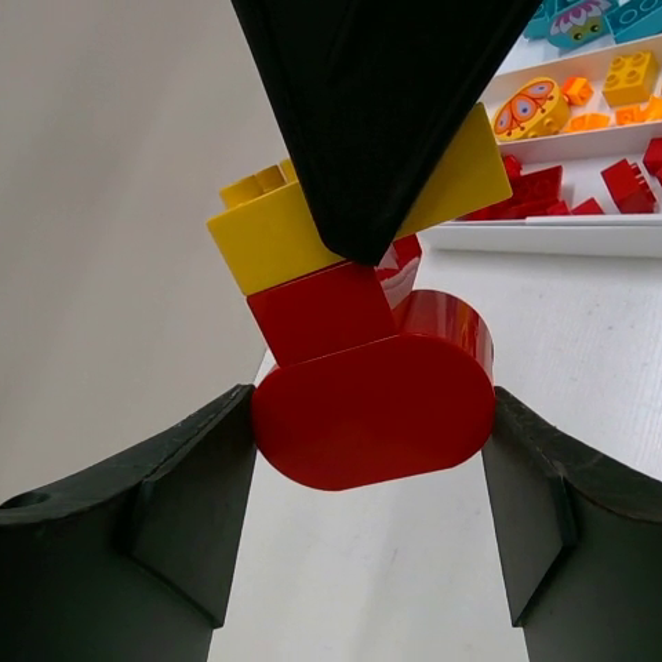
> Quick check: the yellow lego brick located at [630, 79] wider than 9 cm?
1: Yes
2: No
2: No
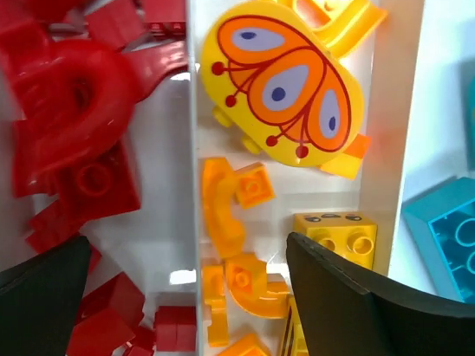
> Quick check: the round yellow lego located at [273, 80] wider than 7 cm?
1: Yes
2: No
2: No
